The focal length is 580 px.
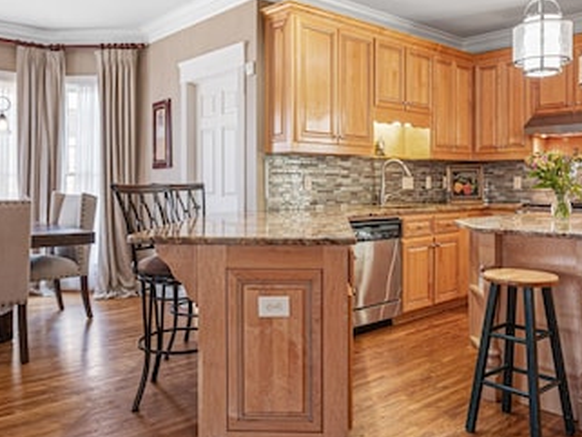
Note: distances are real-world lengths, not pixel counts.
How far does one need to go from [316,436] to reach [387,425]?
1.56ft

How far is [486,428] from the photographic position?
2608mm

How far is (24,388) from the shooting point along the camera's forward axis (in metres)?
3.20

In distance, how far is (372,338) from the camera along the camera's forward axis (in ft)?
13.7

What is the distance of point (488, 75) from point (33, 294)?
16.3ft

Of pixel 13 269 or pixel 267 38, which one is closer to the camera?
pixel 13 269

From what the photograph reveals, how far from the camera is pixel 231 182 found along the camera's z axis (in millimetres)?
4709

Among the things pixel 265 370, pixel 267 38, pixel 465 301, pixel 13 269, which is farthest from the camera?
pixel 465 301

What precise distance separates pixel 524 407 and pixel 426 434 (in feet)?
2.12

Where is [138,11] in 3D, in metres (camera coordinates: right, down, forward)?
(-1.37, -1.88, 5.20)

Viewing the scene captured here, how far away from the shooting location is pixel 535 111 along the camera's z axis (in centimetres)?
522

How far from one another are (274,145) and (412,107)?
149cm

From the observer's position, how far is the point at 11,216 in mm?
3506

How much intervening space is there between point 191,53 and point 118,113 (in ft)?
3.77

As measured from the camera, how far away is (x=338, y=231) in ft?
7.87

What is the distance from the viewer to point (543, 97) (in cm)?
515

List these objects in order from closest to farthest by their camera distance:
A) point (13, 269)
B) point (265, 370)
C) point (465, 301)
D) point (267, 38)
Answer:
point (265, 370)
point (13, 269)
point (267, 38)
point (465, 301)

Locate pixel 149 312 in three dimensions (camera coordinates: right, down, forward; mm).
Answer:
(-745, 496, 3107)

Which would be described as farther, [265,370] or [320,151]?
[320,151]

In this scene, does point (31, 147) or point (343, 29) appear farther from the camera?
point (31, 147)

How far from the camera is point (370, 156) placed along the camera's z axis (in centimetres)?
486

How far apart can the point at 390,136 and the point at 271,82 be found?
131 centimetres

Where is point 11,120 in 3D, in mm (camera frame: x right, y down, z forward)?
(-2703, -960, 5669)
